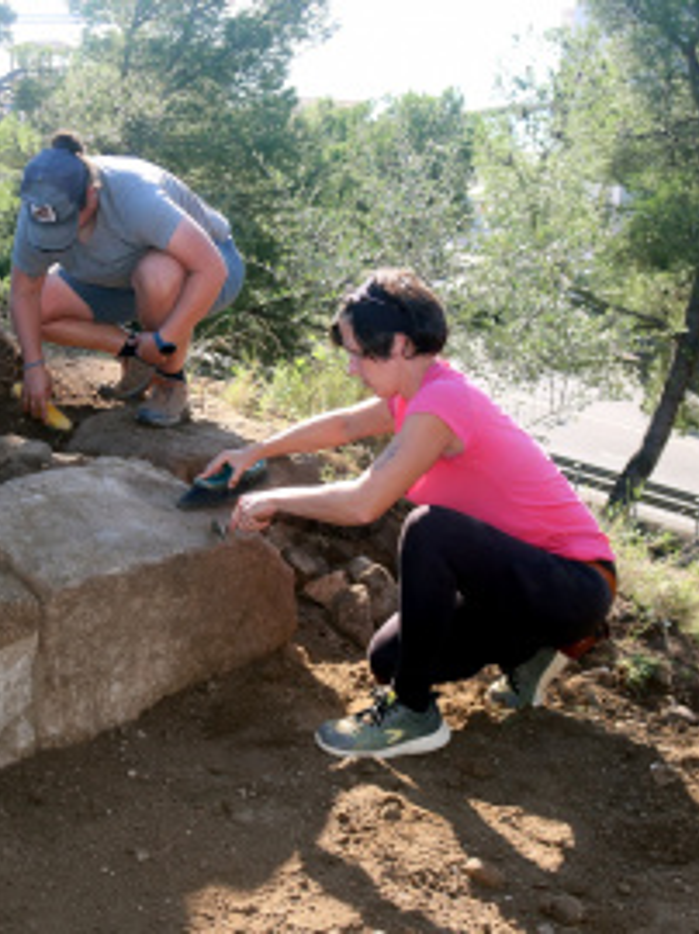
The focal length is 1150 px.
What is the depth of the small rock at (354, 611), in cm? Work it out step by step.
Opposite edges: (361, 583), (361, 647)
Physical size ≈ 18.7 cm
Size in pixels = 647 − 583 = 64 px
Distance = focal length × physical size ÷ size in pixels = 1150 × 18.7 ÷ 64 = 336.0 cm
